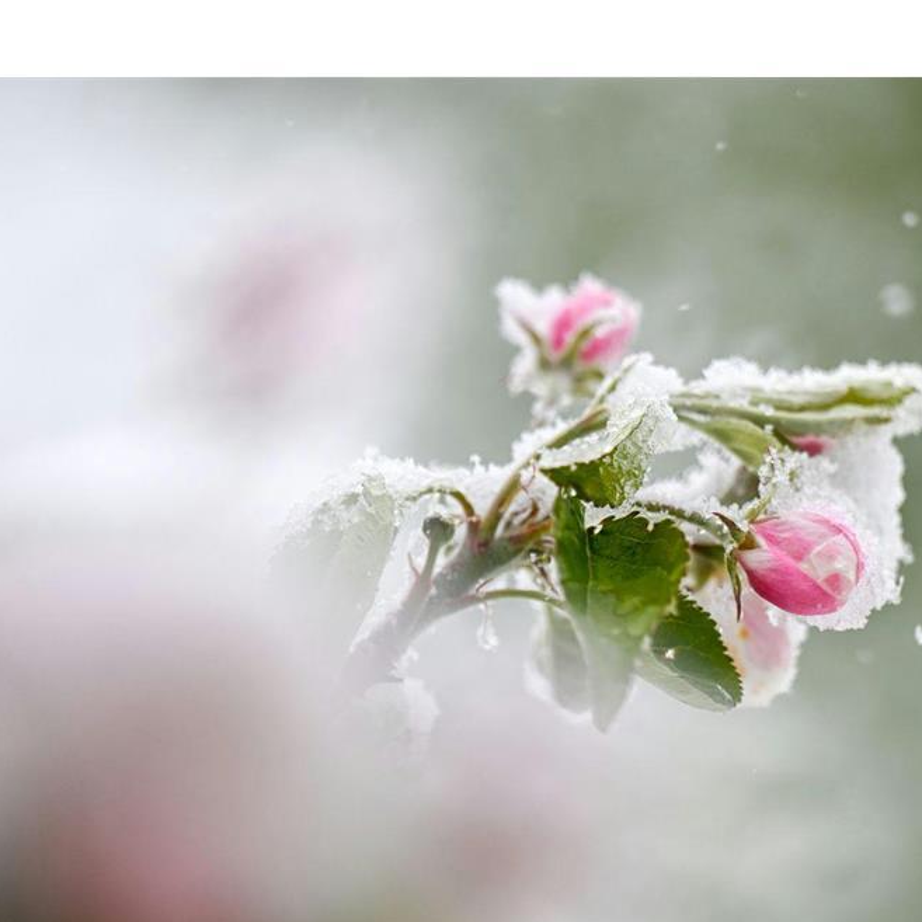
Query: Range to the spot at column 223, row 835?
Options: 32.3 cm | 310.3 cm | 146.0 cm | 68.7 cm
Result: 32.3 cm
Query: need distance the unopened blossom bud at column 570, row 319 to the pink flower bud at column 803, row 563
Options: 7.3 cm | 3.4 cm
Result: 7.3 cm
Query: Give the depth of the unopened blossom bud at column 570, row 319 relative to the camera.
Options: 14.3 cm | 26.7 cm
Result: 26.7 cm
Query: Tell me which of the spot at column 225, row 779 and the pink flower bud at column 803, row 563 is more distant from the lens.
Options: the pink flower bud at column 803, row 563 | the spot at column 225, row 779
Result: the spot at column 225, row 779
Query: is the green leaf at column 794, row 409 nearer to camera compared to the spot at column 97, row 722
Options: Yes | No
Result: Yes
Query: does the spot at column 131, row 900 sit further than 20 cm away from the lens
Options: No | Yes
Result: Yes
